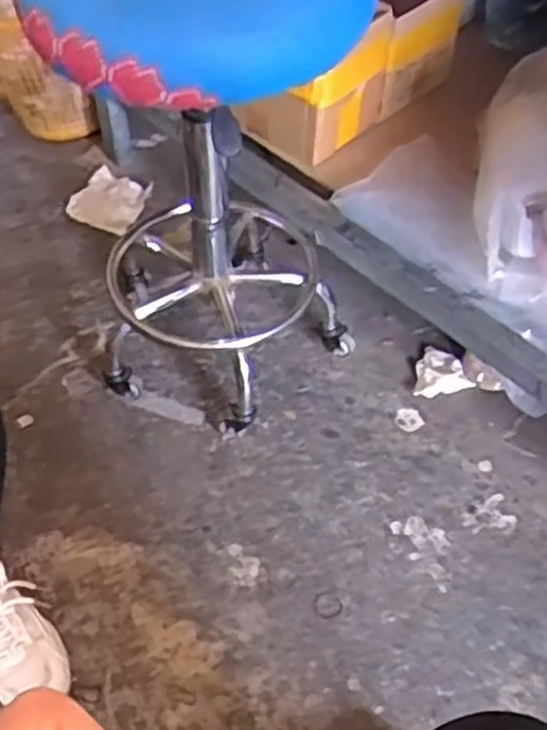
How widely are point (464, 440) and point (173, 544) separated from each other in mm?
419

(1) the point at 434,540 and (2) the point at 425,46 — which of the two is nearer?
(1) the point at 434,540

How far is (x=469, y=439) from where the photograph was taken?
3.656ft

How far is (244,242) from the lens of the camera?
3.925ft

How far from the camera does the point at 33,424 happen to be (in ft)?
3.584

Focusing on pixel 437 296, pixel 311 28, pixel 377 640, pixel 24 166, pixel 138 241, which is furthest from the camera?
pixel 24 166

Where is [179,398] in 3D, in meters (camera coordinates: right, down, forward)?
(-0.132, 0.049, 1.140)

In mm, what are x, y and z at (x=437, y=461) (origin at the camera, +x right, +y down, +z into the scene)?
(219, 131, 1095)

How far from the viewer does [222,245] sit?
3.424ft

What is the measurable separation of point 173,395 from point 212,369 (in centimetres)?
6.6

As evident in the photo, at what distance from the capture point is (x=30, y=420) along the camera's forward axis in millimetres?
1096

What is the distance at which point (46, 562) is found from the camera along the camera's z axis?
97.0cm

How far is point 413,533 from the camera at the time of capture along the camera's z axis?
3.362ft

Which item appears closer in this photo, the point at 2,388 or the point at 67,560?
the point at 67,560

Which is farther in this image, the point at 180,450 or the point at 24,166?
the point at 24,166

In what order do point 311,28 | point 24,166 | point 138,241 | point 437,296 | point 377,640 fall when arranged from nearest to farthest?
point 311,28 < point 377,640 < point 437,296 < point 138,241 < point 24,166

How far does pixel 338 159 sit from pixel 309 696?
0.751m

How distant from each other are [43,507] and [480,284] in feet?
2.059

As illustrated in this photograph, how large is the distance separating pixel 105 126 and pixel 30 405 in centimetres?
52.4

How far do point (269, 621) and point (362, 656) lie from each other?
115 mm

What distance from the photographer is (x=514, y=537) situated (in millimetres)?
1033

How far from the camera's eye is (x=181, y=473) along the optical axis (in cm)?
106.9

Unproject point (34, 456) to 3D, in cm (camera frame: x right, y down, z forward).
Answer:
(-31.7, 12.2, 106.4)
